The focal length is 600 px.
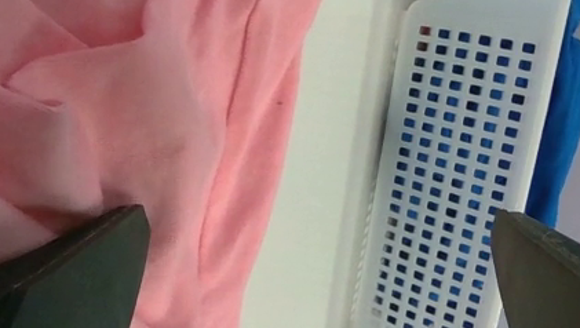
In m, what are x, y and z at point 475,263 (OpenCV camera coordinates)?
(0.124, 0.066, 0.390)

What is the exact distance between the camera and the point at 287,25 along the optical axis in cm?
19.8

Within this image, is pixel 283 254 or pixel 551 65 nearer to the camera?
pixel 283 254

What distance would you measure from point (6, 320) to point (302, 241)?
0.236 metres

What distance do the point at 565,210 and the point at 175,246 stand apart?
21.83 inches

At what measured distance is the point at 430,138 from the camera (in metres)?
0.399

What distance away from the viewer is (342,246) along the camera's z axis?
38.7 cm

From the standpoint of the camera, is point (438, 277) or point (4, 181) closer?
point (4, 181)

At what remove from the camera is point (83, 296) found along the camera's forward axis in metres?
0.114

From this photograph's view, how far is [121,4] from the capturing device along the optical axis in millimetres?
140

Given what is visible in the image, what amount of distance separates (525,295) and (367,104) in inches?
9.88

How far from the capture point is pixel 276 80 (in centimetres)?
20.5

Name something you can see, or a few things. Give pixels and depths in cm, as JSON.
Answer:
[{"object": "wrinkled pink cloth", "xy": [19, 19], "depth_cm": 11.3}]

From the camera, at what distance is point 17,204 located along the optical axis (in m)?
0.114

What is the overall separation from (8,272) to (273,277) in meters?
0.200

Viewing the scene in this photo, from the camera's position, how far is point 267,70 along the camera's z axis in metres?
0.197

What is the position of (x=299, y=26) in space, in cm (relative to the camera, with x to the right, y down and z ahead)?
(0.4, -4.8, 20.5)

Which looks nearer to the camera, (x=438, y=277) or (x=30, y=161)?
(x=30, y=161)
